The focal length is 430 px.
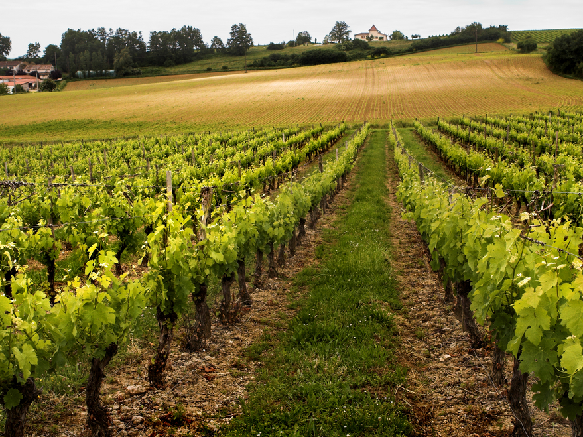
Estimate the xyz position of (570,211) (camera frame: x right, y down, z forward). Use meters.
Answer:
(5.59, -0.13, 8.36)

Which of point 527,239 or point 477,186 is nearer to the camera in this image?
point 527,239

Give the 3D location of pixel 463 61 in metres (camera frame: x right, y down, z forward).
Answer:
(26.72, -24.44, 65.27)

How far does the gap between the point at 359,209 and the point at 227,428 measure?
27.8ft

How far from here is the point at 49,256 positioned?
7139 millimetres

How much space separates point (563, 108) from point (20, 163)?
42.0 metres

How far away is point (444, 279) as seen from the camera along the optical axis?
582cm

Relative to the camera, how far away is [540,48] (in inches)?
2864

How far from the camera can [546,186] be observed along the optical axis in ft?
34.2

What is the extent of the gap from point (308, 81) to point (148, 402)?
63.0 m

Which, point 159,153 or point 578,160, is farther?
point 159,153

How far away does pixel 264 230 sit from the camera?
6.84m

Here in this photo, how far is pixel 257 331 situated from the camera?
5.78 m

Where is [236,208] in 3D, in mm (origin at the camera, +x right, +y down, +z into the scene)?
(-842, -153, 6556)

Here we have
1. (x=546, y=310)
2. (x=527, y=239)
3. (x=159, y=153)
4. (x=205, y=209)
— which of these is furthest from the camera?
(x=159, y=153)

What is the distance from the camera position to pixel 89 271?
3908 mm

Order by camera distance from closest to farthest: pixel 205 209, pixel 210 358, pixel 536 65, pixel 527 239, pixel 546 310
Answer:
1. pixel 546 310
2. pixel 527 239
3. pixel 210 358
4. pixel 205 209
5. pixel 536 65

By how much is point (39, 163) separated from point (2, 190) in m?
11.2

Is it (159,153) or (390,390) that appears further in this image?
(159,153)

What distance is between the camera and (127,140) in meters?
33.3

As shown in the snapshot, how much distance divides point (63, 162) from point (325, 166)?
15.6 metres

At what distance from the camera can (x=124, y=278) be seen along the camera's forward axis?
14.2 ft

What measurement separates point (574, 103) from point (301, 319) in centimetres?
4511
